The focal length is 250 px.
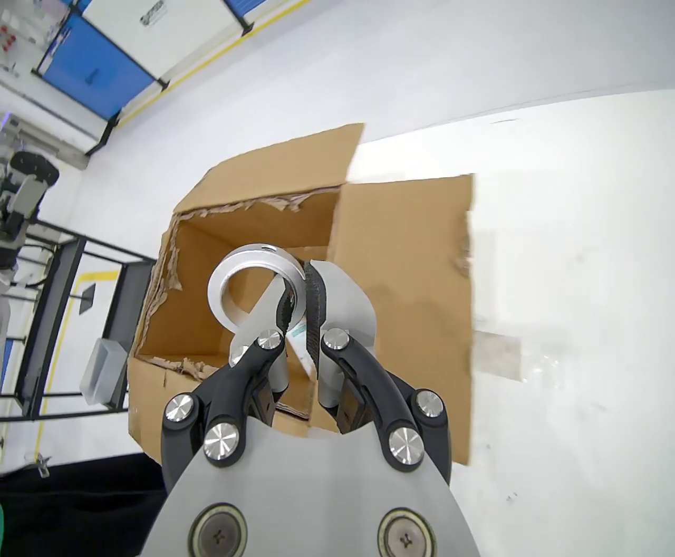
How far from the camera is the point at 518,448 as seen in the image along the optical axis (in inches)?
10.16

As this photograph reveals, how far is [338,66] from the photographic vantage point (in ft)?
5.246

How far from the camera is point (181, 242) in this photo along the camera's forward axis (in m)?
0.414

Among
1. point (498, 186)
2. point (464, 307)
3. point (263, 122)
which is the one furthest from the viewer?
point (263, 122)

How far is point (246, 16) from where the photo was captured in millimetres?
2261

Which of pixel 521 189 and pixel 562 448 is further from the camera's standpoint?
pixel 521 189

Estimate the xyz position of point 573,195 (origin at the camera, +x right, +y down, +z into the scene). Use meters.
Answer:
(0.316, -0.096, 0.292)

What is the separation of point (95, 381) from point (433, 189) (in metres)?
1.563

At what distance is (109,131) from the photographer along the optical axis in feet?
11.344

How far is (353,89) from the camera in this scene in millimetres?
1479

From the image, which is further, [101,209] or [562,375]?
[101,209]

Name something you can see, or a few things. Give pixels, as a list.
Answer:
- silver metal ring (257, 287)
- black metal rack (65, 294)
- clear plastic tub (103, 371)

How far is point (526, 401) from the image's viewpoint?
26.7 centimetres

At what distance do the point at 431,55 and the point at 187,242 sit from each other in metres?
1.593

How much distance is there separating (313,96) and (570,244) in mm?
1794

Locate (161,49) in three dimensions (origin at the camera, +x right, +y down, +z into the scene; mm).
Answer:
(-1708, -2361, 2539)

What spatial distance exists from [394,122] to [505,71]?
52.8 cm

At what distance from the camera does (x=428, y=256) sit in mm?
211
